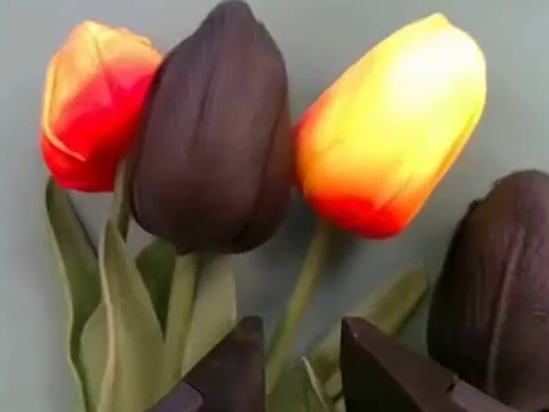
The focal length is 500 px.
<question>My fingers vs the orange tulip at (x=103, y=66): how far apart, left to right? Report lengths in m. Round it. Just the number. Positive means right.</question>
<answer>-0.05</answer>
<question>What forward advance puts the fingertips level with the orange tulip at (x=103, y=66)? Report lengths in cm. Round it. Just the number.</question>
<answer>2</answer>
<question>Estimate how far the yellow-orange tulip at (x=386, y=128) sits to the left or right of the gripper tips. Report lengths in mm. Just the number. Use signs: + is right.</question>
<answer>12</answer>
